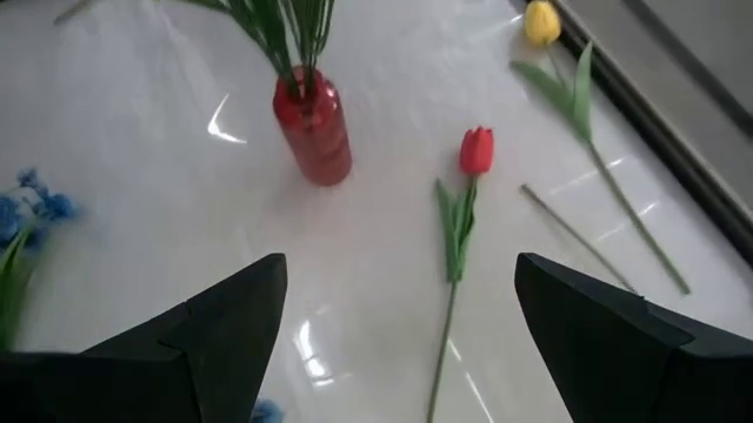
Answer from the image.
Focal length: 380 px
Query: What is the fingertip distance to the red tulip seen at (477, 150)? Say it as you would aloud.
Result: Twenty-eight centimetres.
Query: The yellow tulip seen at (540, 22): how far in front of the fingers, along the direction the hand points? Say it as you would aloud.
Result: Thirty-six centimetres.
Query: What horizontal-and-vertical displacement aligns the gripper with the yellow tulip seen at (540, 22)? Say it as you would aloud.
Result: Seventeen centimetres right; ten centimetres up.
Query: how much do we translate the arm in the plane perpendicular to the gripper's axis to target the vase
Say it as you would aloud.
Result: Six centimetres left; one centimetre up.
